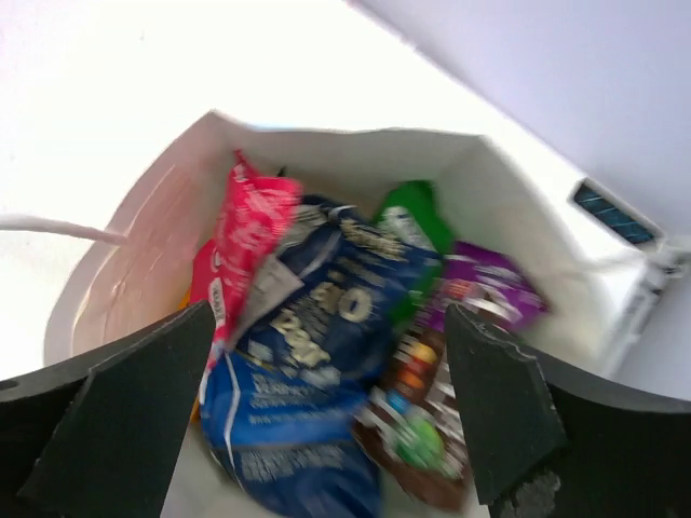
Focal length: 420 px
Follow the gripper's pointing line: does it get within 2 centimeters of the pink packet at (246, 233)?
No
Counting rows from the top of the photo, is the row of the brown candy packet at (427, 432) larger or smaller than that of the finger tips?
Larger
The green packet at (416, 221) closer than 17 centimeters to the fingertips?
Yes
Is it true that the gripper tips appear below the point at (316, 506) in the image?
No
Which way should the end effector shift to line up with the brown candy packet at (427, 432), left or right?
Right
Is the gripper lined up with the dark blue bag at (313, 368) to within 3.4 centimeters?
No
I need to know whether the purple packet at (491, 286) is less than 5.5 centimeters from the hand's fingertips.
No
